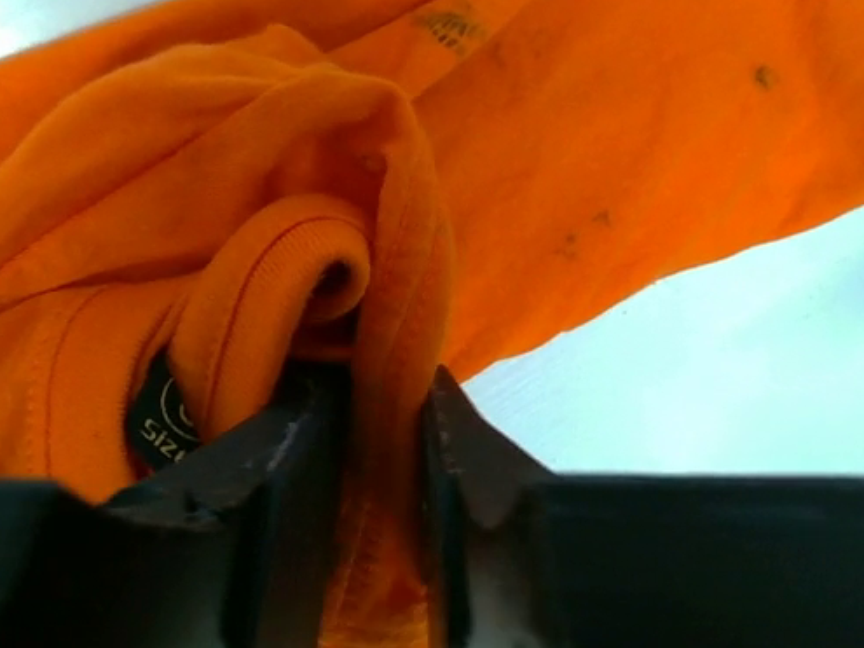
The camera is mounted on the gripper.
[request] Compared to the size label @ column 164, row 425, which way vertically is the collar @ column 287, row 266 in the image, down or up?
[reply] up
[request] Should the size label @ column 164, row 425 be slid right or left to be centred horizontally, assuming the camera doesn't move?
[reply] right
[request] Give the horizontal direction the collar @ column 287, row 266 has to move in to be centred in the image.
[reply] right
